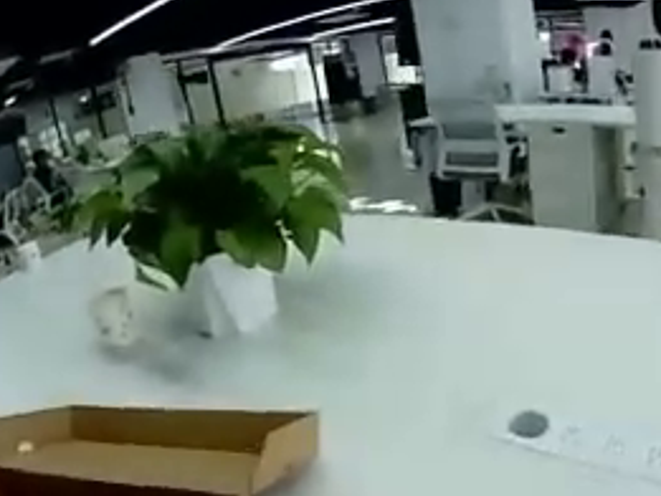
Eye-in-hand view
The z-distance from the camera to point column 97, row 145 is 227.4 in.
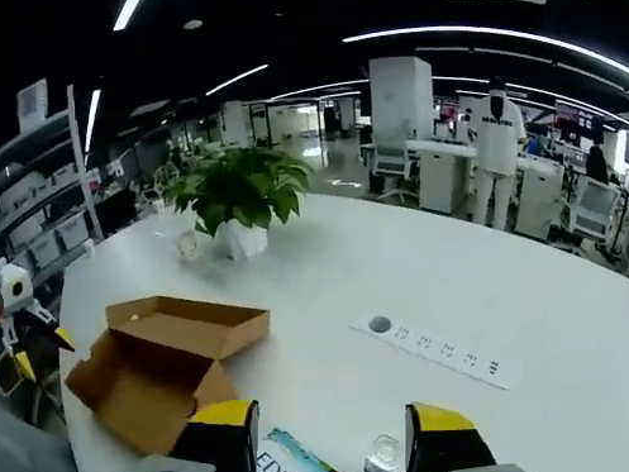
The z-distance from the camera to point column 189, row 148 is 218.0 in.
